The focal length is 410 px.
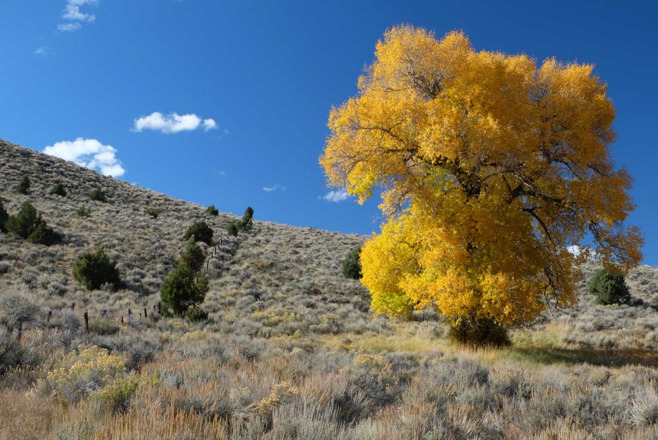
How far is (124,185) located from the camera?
6272 centimetres

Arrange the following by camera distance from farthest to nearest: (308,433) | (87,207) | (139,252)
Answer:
(87,207) > (139,252) > (308,433)

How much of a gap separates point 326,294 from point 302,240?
20.3 meters

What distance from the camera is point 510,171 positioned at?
13047 millimetres

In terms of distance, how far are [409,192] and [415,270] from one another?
300 centimetres

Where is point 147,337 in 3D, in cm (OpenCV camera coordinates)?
(-588, 381, 1322)

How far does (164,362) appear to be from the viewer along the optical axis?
9070 mm

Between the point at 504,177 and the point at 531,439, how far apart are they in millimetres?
10242

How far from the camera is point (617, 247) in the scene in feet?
44.9

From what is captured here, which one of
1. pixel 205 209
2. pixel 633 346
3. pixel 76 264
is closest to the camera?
pixel 633 346

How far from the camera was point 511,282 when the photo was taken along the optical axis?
12.1 metres

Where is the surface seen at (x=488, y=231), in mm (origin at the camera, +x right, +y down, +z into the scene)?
(4846, 351, 12391)

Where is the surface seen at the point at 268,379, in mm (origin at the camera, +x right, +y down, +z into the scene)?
(-975, 2596, 6625)

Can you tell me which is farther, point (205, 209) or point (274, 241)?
point (205, 209)

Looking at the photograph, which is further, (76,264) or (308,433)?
(76,264)

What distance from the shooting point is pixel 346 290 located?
28938 millimetres

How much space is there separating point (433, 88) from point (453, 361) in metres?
8.59

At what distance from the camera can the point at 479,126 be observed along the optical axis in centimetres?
1122

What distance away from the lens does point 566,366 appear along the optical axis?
1105 centimetres

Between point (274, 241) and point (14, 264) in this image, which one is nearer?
point (14, 264)

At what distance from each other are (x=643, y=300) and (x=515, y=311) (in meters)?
21.8

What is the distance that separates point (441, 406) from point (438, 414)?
472mm

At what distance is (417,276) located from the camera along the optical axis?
1359 cm
